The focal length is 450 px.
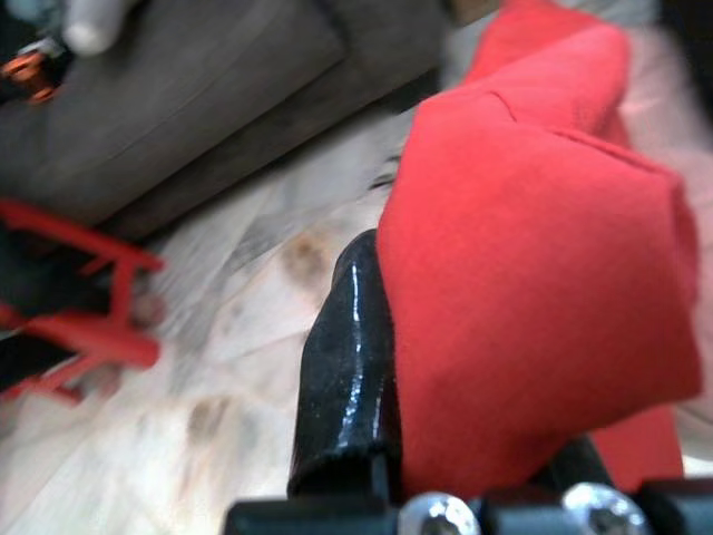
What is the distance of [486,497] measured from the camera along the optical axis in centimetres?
6.0

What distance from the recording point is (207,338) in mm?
1050

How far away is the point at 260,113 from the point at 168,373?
0.64 meters

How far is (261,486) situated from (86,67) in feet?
2.95

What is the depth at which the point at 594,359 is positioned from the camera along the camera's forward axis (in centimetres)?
6.6

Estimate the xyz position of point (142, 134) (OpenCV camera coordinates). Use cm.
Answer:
(-43.8, -26.5, 93.0)

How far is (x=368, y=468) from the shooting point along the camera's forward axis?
0.228 feet

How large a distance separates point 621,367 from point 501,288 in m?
0.02

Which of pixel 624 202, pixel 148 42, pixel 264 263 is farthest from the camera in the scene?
pixel 264 263

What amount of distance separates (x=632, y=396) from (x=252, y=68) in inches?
36.38

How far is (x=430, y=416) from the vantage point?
0.07 metres

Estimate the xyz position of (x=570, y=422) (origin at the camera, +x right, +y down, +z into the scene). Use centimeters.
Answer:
(3.4, 2.5, 7.0)

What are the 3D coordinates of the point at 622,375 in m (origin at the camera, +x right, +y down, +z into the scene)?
(0.039, 0.016, 0.065)

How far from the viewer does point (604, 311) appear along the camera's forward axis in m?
0.07

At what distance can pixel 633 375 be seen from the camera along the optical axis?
65 millimetres

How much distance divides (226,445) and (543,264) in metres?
0.94

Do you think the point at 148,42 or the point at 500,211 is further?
the point at 148,42

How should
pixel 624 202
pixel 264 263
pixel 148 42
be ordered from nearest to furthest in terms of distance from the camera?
pixel 624 202 → pixel 148 42 → pixel 264 263

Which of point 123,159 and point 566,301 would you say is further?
point 123,159

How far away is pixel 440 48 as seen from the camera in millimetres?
925

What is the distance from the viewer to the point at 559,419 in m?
0.07

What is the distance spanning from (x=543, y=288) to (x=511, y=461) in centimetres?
3.0

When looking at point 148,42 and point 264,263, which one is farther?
point 264,263
